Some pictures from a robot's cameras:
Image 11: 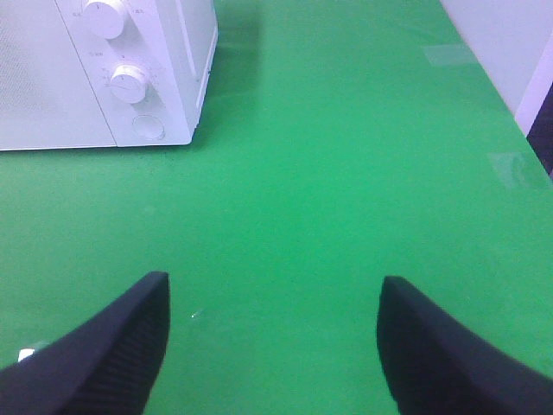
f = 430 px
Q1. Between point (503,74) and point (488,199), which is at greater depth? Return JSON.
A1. {"estimate": "point (503,74)"}

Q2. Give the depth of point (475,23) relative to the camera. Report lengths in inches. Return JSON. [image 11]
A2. {"estimate_in": 26.0}

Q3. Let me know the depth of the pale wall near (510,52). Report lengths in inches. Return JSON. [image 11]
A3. {"estimate_in": 23.2}

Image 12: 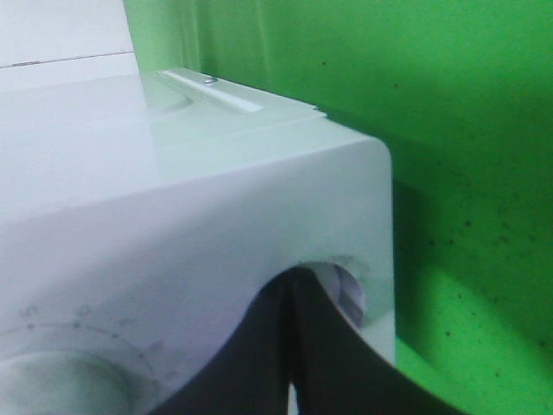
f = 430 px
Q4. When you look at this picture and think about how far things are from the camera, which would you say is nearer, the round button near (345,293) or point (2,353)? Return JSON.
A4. {"estimate": "point (2,353)"}

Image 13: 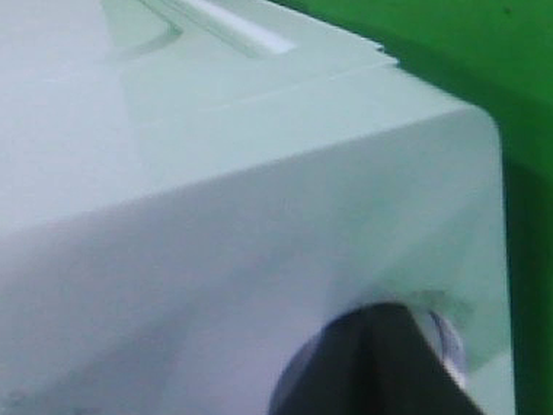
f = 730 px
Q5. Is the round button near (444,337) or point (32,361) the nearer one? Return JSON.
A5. {"estimate": "point (32,361)"}

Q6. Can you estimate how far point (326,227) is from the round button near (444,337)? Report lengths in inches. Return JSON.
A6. {"estimate_in": 1.2}

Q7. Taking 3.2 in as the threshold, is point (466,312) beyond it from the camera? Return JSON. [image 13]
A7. {"estimate": true}

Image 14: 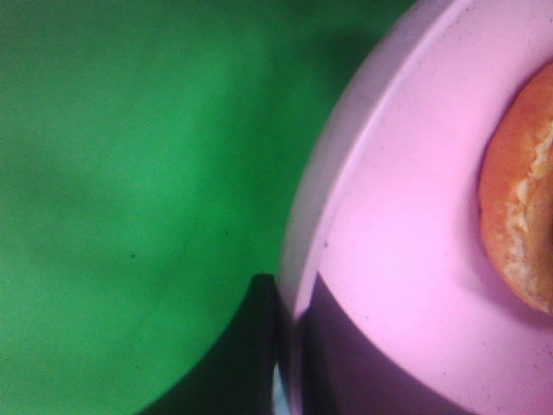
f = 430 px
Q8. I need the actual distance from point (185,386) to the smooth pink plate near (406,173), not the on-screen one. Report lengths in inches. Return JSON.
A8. {"estimate_in": 3.5}

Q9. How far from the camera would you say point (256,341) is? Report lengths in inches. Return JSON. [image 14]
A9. {"estimate_in": 3.2}

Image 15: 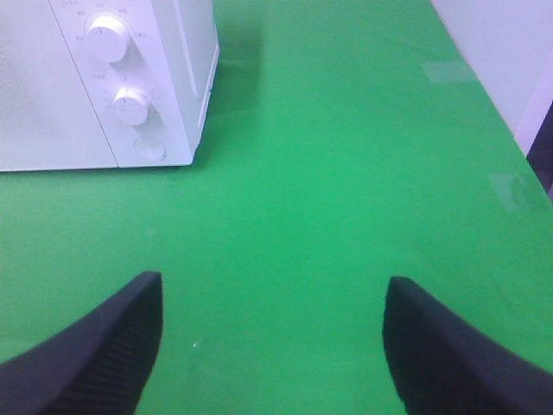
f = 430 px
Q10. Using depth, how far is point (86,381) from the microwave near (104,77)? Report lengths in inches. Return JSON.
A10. {"estimate_in": 16.6}

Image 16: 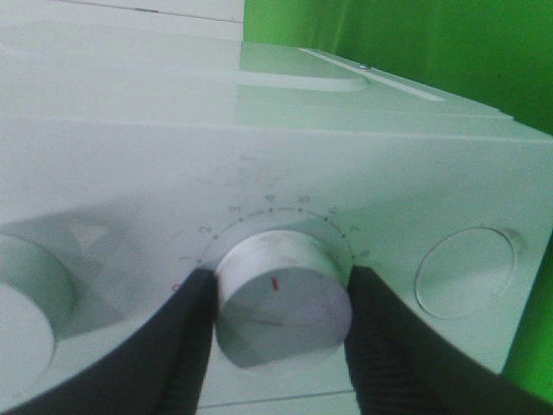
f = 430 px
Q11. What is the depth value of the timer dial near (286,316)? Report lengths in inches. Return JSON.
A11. {"estimate_in": 4.2}

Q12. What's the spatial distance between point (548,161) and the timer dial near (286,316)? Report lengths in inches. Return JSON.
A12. {"estimate_in": 3.6}

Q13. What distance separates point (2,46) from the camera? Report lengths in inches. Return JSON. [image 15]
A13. {"estimate_in": 16.3}

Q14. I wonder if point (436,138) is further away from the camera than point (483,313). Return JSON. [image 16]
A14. {"estimate": false}

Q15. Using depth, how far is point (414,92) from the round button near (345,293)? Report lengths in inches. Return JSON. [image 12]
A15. {"estimate_in": 2.3}

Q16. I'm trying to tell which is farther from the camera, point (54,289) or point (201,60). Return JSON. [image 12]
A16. {"estimate": "point (201,60)"}

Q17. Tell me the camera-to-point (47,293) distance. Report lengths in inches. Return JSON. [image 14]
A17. {"estimate_in": 6.8}

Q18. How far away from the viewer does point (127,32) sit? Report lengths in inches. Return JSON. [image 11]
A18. {"estimate_in": 16.5}

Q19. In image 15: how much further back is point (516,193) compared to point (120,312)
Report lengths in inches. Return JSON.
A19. {"estimate_in": 15.4}

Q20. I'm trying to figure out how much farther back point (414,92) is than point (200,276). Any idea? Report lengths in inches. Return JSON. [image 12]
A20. {"estimate_in": 0.9}

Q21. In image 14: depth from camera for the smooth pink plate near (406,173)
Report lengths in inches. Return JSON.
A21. {"estimate_in": 5.0}

